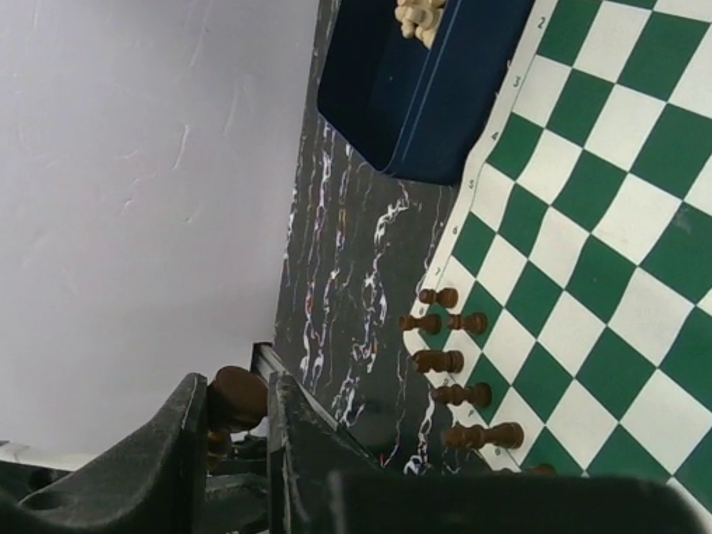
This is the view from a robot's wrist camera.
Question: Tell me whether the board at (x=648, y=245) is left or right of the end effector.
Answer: right

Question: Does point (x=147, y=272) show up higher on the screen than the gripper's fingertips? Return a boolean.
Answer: true

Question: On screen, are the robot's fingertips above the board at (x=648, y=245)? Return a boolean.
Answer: false

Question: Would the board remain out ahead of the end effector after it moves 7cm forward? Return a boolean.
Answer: true

